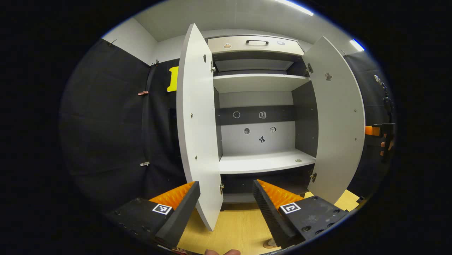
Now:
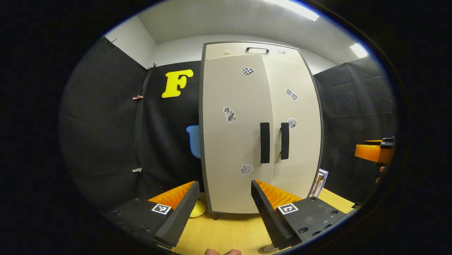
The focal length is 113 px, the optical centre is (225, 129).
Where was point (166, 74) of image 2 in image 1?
[170, 69]
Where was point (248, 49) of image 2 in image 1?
[248, 41]
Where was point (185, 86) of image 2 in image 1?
hidden
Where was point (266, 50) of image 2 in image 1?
[265, 42]
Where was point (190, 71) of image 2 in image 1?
hidden
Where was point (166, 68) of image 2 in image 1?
[169, 64]
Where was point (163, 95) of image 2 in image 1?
[168, 89]
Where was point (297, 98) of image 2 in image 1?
moved
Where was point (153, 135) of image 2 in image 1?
[160, 129]
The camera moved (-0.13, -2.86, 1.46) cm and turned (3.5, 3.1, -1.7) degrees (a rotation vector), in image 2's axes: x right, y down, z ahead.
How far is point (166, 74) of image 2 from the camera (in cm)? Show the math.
Same point in image 1: (170, 69)
Lens distortion: too large to triangulate
Depth by eye: about 89.9 cm
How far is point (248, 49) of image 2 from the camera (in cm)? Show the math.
Same point in image 1: (248, 41)
Lens distortion: too large to triangulate
Depth by eye: about 42.0 cm
